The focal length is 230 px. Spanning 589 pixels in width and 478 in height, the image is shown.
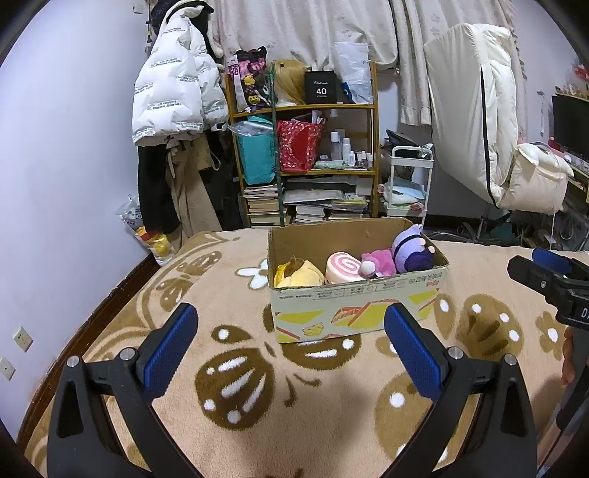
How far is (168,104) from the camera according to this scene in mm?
640

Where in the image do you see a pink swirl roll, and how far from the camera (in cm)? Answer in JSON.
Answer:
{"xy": [342, 268], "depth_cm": 34.6}

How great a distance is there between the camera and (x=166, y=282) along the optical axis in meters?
0.443

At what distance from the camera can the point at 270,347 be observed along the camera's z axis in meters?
0.294

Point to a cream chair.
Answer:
[490,125]

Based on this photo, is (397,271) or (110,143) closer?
(397,271)

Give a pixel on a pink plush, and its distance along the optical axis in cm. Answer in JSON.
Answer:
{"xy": [377, 261], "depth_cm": 31.8}

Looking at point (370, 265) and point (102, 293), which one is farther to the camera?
point (102, 293)

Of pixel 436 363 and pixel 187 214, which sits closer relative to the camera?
pixel 436 363

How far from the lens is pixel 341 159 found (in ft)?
3.556

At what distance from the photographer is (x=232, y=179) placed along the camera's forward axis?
1.186m

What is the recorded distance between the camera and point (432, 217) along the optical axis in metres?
1.300

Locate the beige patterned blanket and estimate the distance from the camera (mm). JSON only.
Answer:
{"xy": [239, 386], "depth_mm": 243}

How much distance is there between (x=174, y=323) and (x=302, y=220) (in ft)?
3.703

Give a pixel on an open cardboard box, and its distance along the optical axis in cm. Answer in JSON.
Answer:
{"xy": [353, 309], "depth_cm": 26.5}

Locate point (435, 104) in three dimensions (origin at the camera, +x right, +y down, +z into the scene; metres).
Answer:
(0.687, -0.649, 0.774)

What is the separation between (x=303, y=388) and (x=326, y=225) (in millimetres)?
246

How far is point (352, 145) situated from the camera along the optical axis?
115.1 centimetres

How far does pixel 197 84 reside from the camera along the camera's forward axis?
696 millimetres

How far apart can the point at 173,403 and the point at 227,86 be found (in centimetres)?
114.5

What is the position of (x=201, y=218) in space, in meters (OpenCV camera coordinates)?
(-0.471, -0.113, 1.123)

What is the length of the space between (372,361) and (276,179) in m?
0.947

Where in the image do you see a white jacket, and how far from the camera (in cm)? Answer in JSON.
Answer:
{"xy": [177, 96], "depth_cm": 64.6}
